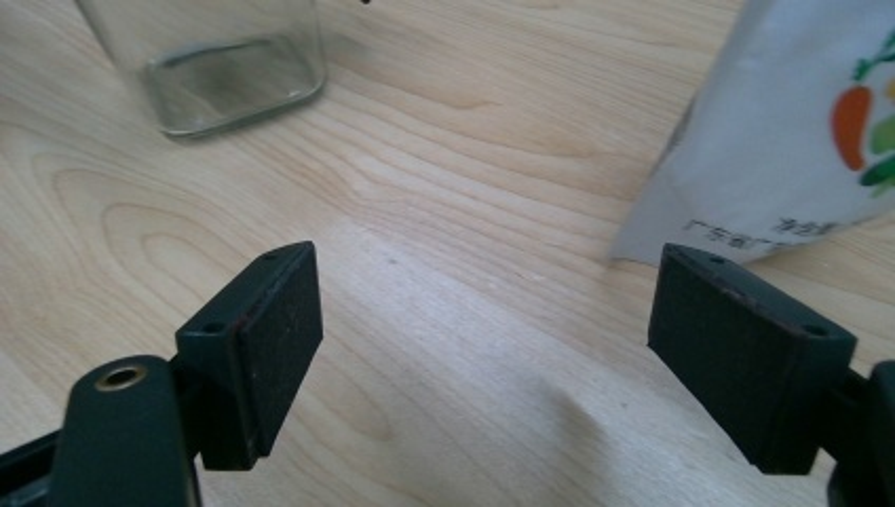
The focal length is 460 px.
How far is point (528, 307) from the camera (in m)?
0.137
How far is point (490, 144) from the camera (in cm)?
18.0
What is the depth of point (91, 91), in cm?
19.4
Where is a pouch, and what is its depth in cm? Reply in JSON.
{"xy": [782, 127], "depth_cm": 10.3}
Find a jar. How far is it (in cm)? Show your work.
Pixel: (226, 64)
Endpoints: (117, 68), (326, 68)
Apparent size = 326 - 117 = 209 px
Real size ≈ 7.2 cm
Distance from the camera = focal length × real size / apparent size = 460 × 7.2 / 209 = 15.8 cm
